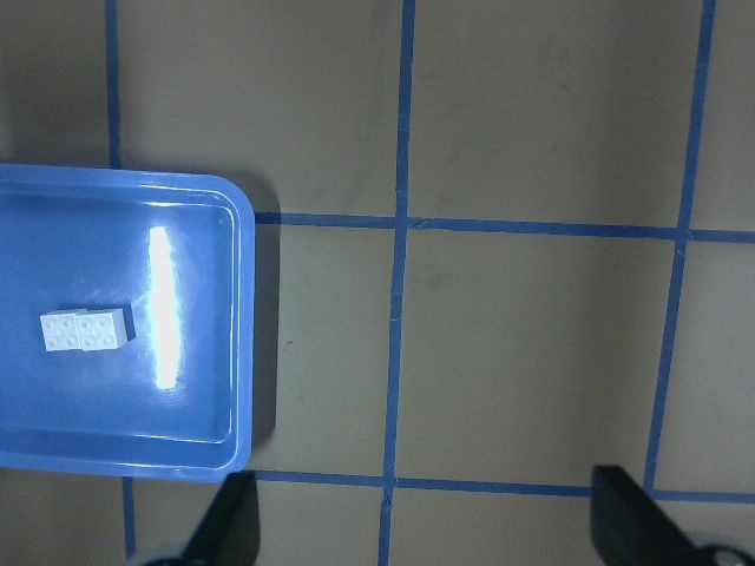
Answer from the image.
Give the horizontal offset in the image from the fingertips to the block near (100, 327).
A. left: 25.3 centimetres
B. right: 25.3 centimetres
A. left: 25.3 centimetres

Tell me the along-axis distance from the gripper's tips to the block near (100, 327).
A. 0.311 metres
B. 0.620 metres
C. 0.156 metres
A. 0.311 metres

